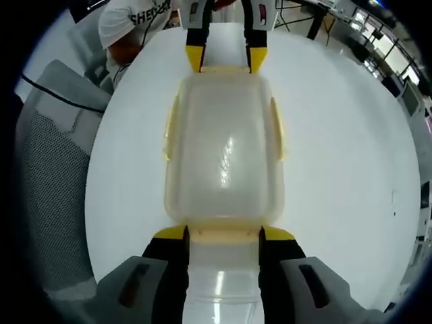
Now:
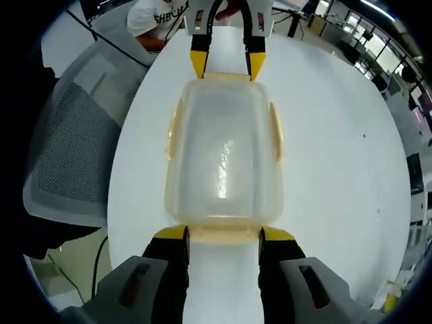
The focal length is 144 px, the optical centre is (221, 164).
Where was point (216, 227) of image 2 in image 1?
moved
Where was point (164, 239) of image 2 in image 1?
on the gripper
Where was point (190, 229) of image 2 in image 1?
on the gripper
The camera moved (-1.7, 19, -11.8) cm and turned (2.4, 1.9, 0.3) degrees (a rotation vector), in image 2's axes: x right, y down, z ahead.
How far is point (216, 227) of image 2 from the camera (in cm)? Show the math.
Same point in image 1: it moved, so can't triangulate
Depth ≈ 11.0 cm
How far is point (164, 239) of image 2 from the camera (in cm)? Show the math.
Same point in image 1: it moves with the camera, so can't triangulate
Depth ≈ 8.1 cm
